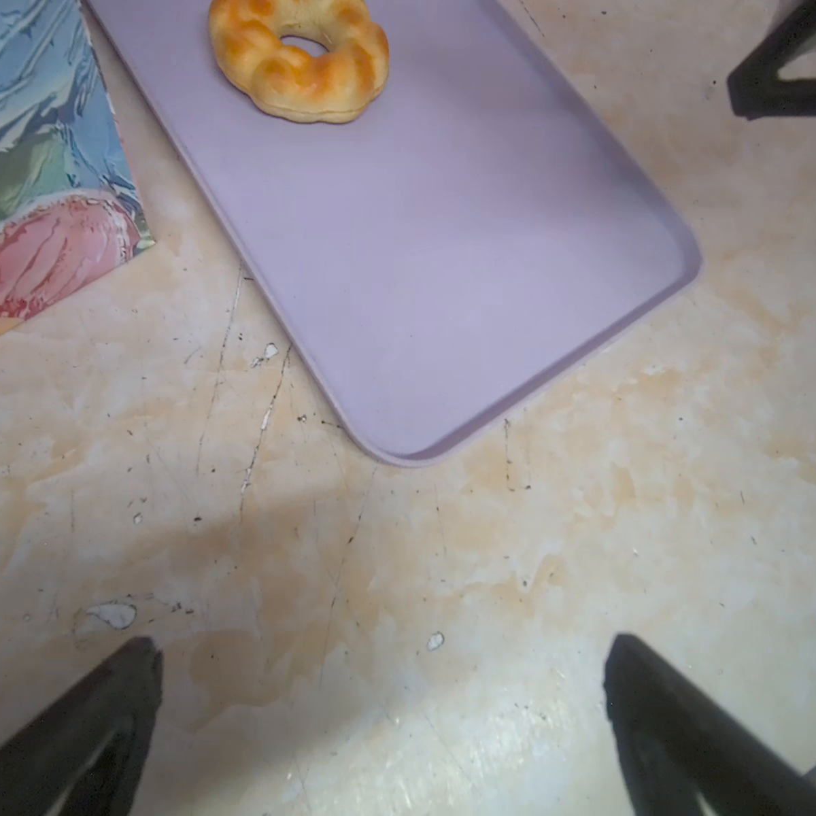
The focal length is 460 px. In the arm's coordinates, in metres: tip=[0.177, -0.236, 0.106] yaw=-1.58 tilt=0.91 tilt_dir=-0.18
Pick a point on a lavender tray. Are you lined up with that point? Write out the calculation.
Lavender tray: pixel (455, 236)
Going straight down, the gripper lands at: (324, 646)
Error right in the image ≈ 0.066 m
Error up in the image ≈ 0.199 m
Image right, in the arm's axes = (cos(yaw), sin(yaw)) = (cos(-1.58), sin(-1.58)) = (-0.009, -1.000)
Image up, in the arm's axes = (-sin(yaw), cos(yaw)) = (1.000, -0.009)
Move = error right · image right + error up · image up = 0.066 · (-0.009, -1.000) + 0.199 · (1.000, -0.009) = (0.198, -0.068) m
Target = tip + move = (0.177, -0.236) + (0.198, -0.068) = (0.375, -0.304) m
Length of the move = √(0.198² + (-0.068)²) = 0.209 m
Lined up (within 0.02 m)? 0.209 ≥ 0.02, so no
